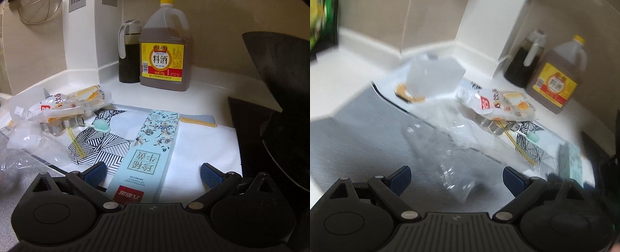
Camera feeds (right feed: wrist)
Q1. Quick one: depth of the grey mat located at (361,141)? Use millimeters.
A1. 175

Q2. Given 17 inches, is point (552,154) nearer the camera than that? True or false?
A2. True

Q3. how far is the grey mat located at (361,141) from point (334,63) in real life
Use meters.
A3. 0.297

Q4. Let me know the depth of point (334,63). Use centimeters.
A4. 29.0

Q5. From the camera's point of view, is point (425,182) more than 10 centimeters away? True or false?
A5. True

